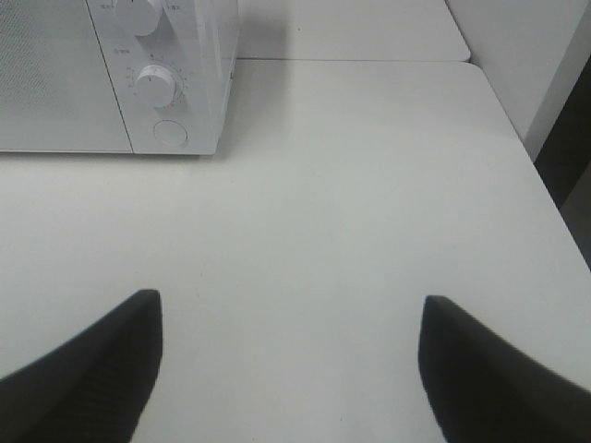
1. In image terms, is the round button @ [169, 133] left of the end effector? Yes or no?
yes
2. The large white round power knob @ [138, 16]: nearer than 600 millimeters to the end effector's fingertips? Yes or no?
yes
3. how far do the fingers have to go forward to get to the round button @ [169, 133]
approximately 39.4 centimeters
